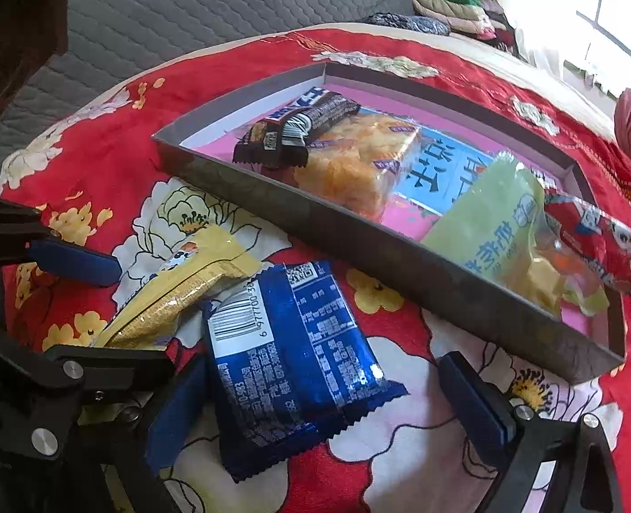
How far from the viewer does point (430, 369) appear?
0.311ft

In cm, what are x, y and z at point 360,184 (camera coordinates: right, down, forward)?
(2.0, -3.2, 11.8)

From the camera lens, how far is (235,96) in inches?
7.81

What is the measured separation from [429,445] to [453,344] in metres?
0.043

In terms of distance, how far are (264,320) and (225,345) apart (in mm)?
16

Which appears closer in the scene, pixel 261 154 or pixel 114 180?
pixel 261 154

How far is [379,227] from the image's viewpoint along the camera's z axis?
0.097 metres

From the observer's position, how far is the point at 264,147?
12.7cm

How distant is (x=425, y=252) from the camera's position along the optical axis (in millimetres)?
91

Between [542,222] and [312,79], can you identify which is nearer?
[542,222]

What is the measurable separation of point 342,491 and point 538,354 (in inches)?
3.92

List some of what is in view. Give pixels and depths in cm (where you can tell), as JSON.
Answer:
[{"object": "pale green packet", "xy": [493, 228], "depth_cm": 10.4}, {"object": "grey quilted cover", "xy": [188, 3]}, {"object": "red candy packet", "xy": [600, 240]}]

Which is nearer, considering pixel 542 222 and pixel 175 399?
pixel 175 399

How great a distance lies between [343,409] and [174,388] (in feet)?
0.186

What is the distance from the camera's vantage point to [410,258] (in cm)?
9.8

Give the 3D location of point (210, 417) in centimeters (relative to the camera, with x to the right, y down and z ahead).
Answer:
(-4.0, 5.9, 8.4)

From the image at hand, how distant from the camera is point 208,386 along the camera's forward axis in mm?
90

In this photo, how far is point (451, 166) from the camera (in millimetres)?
178
